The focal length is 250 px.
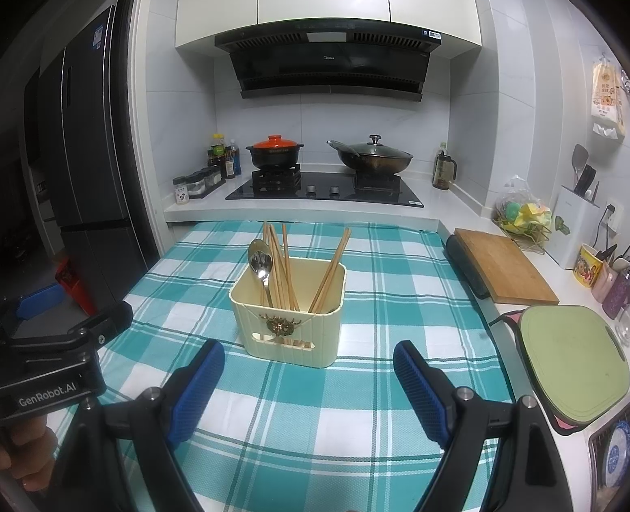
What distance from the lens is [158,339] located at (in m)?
0.398

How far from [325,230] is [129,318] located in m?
0.678

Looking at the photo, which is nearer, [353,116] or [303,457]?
[303,457]

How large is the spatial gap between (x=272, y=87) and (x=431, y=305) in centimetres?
114.3

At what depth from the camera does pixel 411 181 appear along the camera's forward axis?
116.3 centimetres

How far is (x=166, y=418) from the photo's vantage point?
2.42 inches

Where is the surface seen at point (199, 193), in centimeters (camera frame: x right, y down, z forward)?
(-48.3, -26.7, 94.7)

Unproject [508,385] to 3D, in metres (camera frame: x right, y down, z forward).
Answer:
(0.345, 0.218, 0.293)

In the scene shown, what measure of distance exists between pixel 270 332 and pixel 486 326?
17.15 inches

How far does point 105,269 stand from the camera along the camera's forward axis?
996 mm

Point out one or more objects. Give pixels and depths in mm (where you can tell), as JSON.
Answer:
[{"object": "metal spoon", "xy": [260, 262], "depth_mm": 399}, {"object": "green cutting board", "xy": [572, 357]}, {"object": "teal checked tablecloth", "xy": [393, 284], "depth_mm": 550}, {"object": "wooden board", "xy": [505, 266], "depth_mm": 474}, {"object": "cream utensil holder", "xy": [290, 320], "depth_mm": 317}]

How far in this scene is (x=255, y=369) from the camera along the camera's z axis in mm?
362

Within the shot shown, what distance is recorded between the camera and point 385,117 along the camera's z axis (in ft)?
3.588

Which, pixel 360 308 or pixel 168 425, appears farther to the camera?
pixel 360 308

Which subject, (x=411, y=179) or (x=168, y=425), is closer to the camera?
(x=168, y=425)

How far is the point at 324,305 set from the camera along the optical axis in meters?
0.409

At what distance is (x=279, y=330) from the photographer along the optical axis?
329mm

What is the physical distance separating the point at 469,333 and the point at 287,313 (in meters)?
0.365
